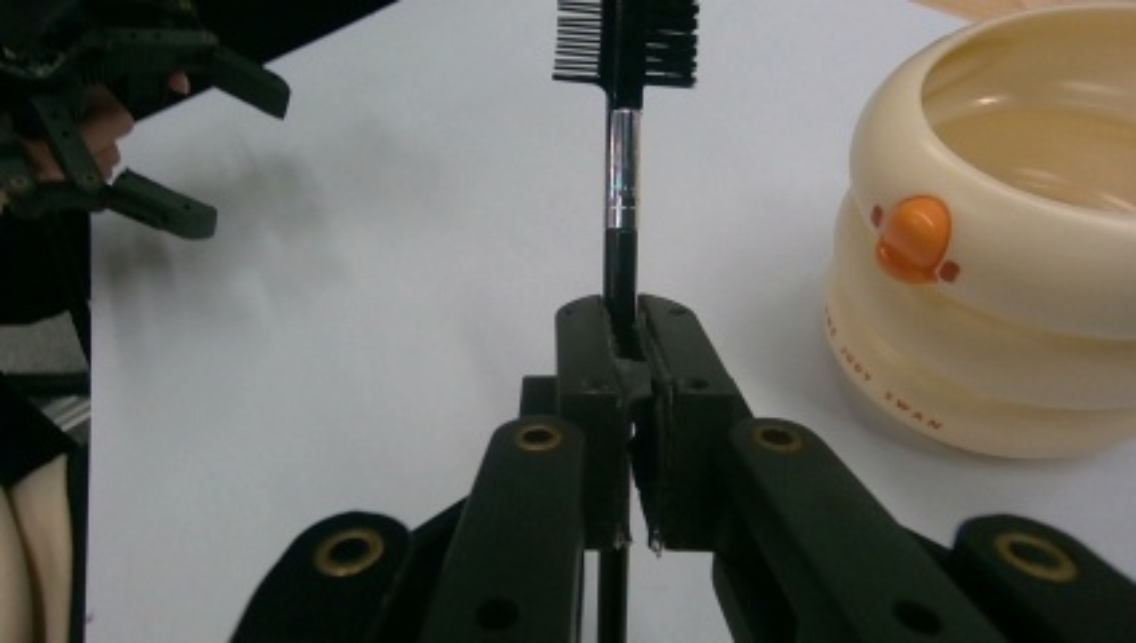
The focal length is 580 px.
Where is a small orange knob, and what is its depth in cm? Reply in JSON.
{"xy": [912, 242], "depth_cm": 13.5}
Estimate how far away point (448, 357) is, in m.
0.26
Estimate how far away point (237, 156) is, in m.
0.40
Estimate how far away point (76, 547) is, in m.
0.30
